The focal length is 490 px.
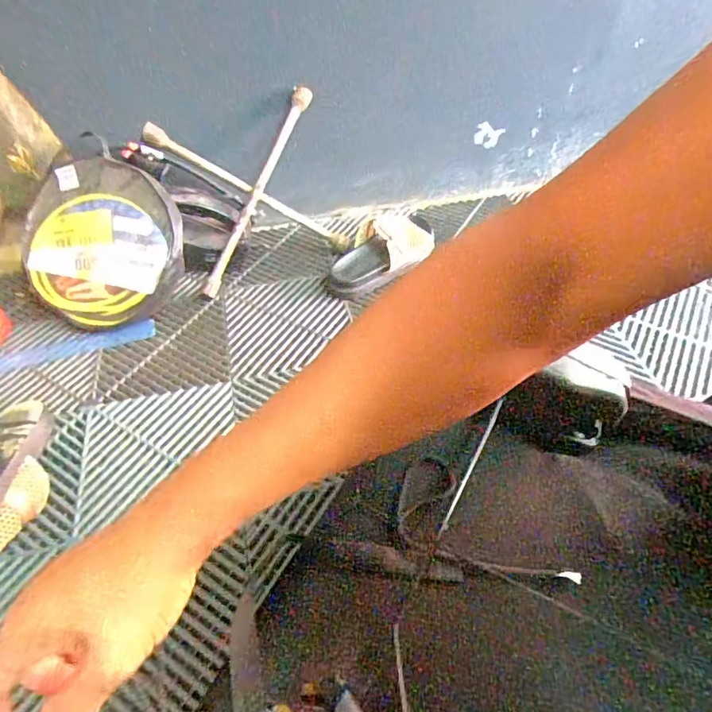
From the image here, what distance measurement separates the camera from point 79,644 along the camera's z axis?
9.62 inches

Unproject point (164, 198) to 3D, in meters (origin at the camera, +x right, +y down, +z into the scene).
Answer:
(-0.296, -0.245, 0.765)

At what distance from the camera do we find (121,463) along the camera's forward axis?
645 mm

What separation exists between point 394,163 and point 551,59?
0.320m

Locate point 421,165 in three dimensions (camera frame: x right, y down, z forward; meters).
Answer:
(0.133, -0.385, 0.998)

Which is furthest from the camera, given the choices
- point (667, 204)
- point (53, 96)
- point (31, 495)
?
point (53, 96)

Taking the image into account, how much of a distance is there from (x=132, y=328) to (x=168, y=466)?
26.1cm

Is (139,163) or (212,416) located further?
(139,163)

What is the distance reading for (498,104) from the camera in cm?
89.7

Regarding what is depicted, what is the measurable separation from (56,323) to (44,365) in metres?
0.094

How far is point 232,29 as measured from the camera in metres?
0.668

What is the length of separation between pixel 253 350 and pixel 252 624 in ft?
1.506

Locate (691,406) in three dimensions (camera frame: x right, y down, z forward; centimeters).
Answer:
(31.5, 4.7, 46.2)

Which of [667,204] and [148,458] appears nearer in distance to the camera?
[667,204]

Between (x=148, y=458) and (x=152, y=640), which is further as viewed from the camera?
(x=148, y=458)

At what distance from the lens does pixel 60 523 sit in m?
0.596

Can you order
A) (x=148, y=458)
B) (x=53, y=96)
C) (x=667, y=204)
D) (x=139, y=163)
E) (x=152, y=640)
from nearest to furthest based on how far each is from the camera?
(x=667, y=204) < (x=152, y=640) < (x=148, y=458) < (x=53, y=96) < (x=139, y=163)

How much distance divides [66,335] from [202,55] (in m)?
0.487

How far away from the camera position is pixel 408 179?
104.0 cm

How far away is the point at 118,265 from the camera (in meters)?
0.775

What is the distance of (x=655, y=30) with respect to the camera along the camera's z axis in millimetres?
926

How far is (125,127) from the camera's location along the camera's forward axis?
77.4 cm

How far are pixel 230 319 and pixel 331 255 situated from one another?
0.734ft
